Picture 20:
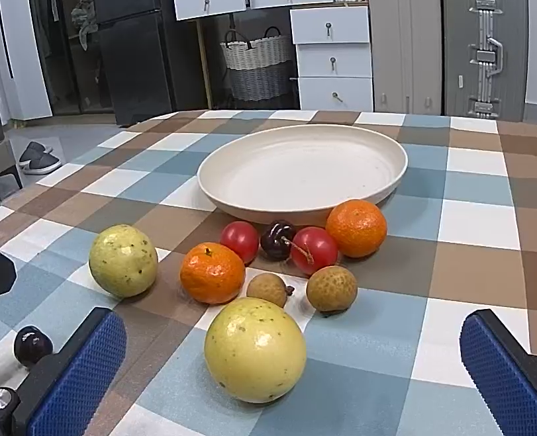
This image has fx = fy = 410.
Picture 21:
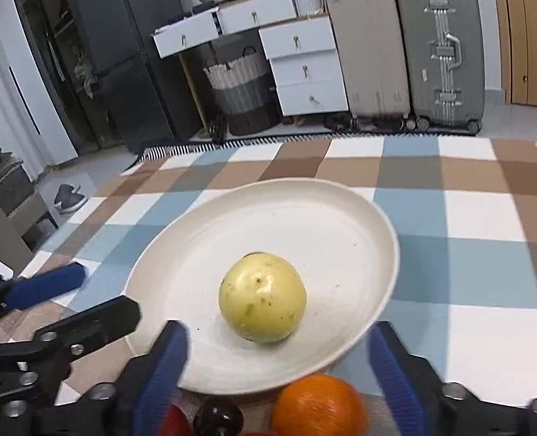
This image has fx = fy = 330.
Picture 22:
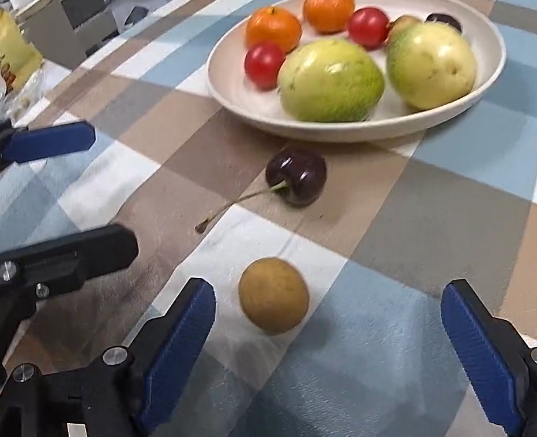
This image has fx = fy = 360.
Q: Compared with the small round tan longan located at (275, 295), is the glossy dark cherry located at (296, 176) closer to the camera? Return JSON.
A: {"value": false}
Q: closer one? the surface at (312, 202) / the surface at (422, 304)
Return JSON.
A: {"value": "surface at (422, 304)"}
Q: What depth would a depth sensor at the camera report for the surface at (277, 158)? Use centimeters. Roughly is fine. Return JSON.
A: {"value_cm": 17}
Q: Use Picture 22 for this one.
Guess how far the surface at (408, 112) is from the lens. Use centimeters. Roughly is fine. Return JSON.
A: {"value_cm": 19}
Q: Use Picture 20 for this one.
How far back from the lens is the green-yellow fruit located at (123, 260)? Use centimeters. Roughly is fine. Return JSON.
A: {"value_cm": 27}
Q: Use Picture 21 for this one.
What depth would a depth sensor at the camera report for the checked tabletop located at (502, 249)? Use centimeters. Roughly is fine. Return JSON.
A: {"value_cm": 21}
